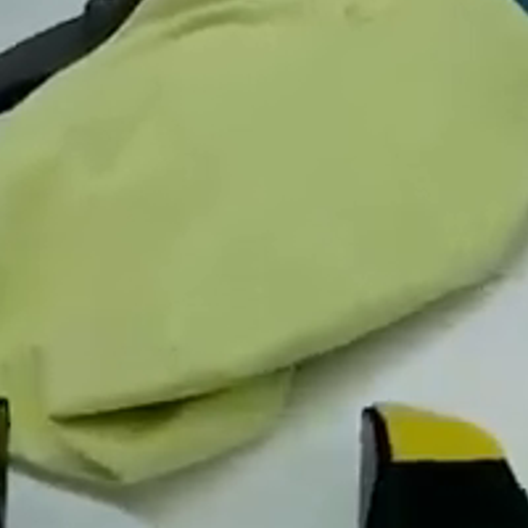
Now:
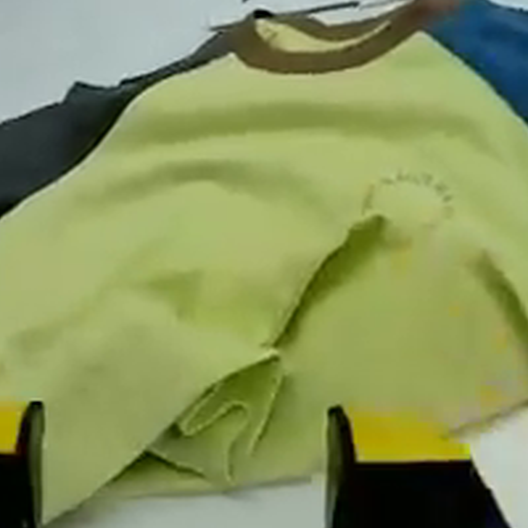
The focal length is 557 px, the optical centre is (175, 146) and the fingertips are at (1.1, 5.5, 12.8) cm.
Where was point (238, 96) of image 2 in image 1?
out of view
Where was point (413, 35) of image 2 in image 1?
out of view
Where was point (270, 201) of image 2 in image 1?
[264, 44]
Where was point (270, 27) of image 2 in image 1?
out of view
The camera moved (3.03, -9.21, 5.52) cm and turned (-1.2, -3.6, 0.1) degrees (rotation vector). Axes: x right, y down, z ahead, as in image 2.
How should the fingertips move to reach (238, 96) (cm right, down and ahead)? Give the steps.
In image 1: out of view, so can't triangulate
Depth by eye: about 26.5 cm
Right of the camera = (x - centre x) * depth / focal length = (238 - 175) * 26.5 / 557 = 3.0 cm
Down from the camera = (y - centre y) * depth / focal length = (96 - 146) * 26.5 / 557 = -2.4 cm
Offset = (right, down, depth) - fingertips = (3.0, -2.4, 26.5) - (1.1, 5.5, 12.8) = (1.9, -7.9, 13.7) cm
If I closed now, would that point be between the fingertips? no
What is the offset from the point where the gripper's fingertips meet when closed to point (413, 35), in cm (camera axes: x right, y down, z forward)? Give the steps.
In image 1: out of view, so can't triangulate
Depth by eye: about 23.8 cm
Right of the camera: about 11.0 cm
Down from the camera: about -5.1 cm
Offset = (right, down, depth) - fingertips = (11.0, -5.1, 23.8) - (1.1, 5.5, 12.8) = (9.9, -10.6, 11.0) cm
If I closed now, would that point be between the fingertips? no
